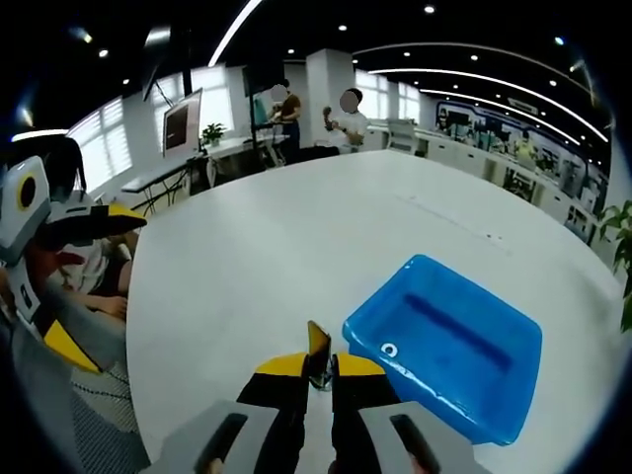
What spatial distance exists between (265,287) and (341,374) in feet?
0.60

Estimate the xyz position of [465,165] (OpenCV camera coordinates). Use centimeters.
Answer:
(163.9, -96.1, 175.4)

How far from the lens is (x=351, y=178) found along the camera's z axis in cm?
55.6

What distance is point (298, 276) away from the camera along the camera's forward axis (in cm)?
25.7

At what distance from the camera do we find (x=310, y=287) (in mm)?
241

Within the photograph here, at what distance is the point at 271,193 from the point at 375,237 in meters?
0.30

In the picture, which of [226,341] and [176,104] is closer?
[226,341]

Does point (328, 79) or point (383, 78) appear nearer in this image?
point (328, 79)

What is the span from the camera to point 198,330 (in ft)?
0.63

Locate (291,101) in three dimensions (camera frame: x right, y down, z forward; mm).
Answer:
(-300, -1697, 1897)

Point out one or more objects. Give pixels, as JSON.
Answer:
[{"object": "small ring", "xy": [389, 351]}]

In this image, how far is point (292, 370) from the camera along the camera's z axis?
8.1cm

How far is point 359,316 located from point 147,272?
0.35 metres

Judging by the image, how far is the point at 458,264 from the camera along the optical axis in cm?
25.7

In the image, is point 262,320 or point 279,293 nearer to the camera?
point 262,320

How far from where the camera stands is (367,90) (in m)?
3.96

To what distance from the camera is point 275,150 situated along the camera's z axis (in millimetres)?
1967

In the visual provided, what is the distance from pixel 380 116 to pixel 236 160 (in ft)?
13.88
